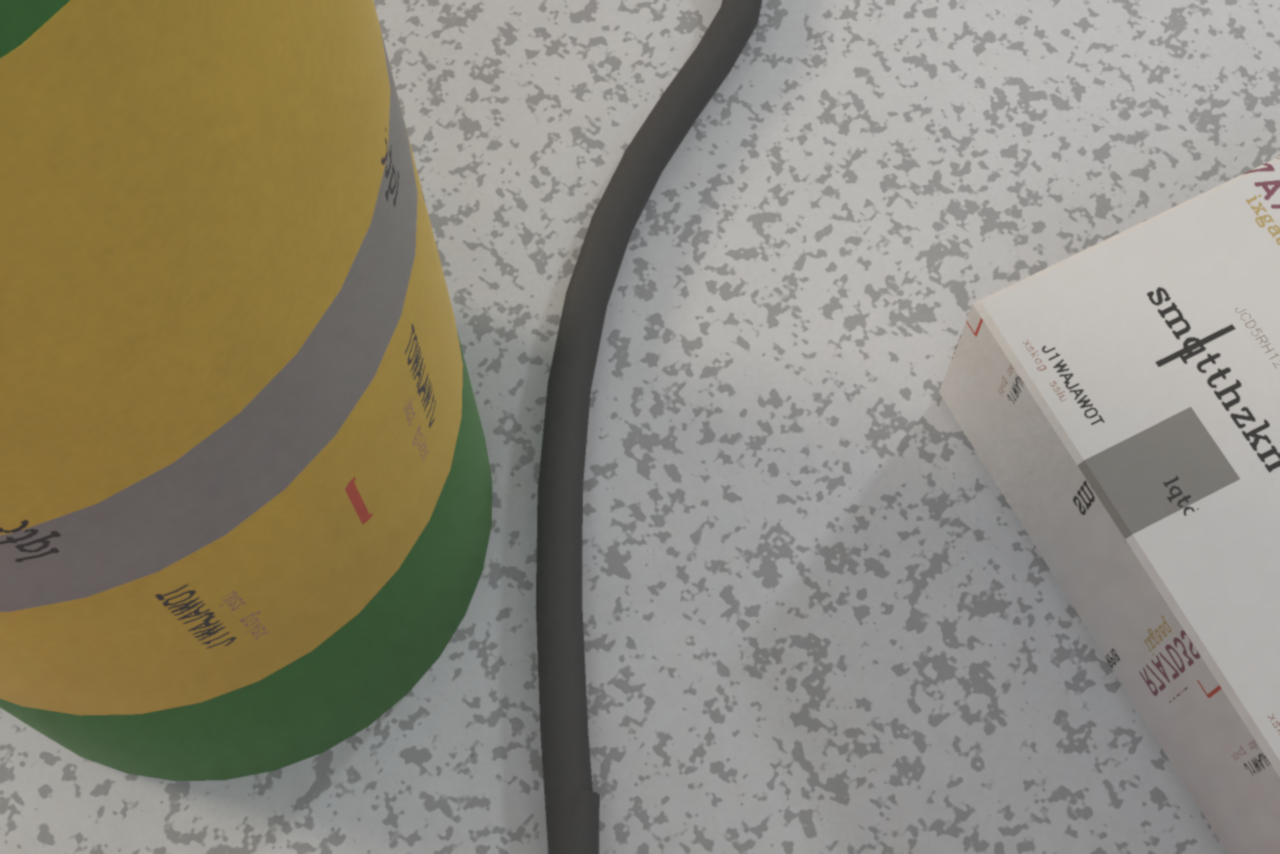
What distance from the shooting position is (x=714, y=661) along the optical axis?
0.232m

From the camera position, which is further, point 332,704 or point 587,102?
point 587,102

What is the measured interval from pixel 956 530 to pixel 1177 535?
0.126 ft

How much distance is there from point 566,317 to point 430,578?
5.1cm

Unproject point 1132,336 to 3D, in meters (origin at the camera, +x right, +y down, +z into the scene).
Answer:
(0.062, -0.011, 0.216)

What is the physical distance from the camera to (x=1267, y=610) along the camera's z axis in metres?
0.203

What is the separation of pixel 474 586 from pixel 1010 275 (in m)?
0.091

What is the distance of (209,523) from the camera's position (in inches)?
5.93

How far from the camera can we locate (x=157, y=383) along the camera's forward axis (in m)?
0.127

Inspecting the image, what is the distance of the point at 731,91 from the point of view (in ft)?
0.872

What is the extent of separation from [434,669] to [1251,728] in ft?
0.340

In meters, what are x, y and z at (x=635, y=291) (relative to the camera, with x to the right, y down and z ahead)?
(-0.001, -0.020, 0.253)

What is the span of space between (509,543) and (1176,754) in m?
0.093

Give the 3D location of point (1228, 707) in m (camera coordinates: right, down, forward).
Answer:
(0.069, 0.033, 0.201)

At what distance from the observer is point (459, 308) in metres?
0.252

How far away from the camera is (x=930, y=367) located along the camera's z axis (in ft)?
0.814

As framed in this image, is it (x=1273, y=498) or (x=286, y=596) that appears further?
(x=1273, y=498)

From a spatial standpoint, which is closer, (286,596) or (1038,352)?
(286,596)

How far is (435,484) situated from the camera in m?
0.195

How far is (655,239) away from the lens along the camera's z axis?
25.6 centimetres

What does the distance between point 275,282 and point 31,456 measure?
22mm

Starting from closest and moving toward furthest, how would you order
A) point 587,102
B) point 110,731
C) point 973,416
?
point 110,731 < point 973,416 < point 587,102

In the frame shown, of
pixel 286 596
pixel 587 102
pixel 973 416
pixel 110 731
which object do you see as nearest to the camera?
pixel 286 596
